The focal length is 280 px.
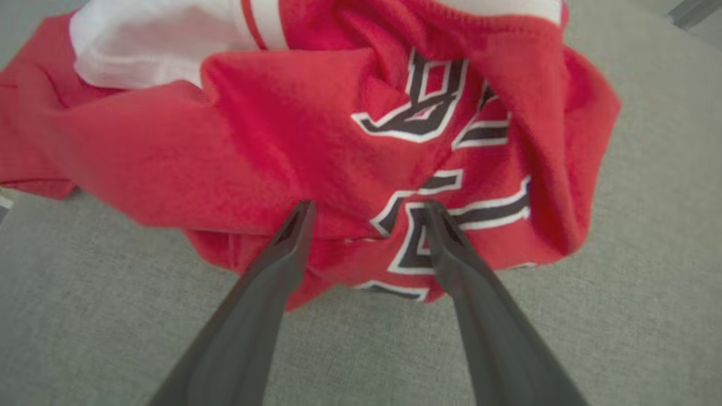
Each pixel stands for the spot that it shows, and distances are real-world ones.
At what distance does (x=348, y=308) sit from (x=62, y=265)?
13.1 cm

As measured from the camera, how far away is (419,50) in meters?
0.105

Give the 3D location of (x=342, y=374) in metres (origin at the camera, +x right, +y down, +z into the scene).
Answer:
(-0.008, 0.077, 0.116)

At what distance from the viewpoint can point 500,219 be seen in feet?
0.301

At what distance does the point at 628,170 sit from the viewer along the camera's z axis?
15.1 cm

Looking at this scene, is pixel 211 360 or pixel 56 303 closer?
pixel 211 360

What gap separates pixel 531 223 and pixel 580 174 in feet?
0.082

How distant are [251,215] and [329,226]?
29mm

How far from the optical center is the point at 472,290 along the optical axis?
0.070 m

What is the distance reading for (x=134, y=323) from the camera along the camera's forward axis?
113 mm

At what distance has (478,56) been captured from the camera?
0.300 ft

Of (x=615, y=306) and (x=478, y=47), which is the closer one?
(x=478, y=47)

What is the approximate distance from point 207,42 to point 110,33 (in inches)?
1.66

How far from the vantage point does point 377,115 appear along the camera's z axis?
4.02 inches

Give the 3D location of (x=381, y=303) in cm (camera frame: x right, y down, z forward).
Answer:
(0.9, 4.9, 12.2)

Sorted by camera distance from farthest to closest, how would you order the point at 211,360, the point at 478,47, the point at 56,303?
the point at 56,303 > the point at 478,47 > the point at 211,360

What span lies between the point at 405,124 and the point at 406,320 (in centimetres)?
8.4

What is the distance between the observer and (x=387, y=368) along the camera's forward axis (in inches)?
4.62

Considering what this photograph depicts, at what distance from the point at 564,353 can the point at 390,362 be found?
0.082 meters

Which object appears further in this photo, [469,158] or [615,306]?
[615,306]

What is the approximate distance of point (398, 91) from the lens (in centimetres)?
10.8

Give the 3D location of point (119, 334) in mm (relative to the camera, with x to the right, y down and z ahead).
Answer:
(-103, 60, 112)

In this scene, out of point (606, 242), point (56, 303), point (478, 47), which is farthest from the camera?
point (606, 242)
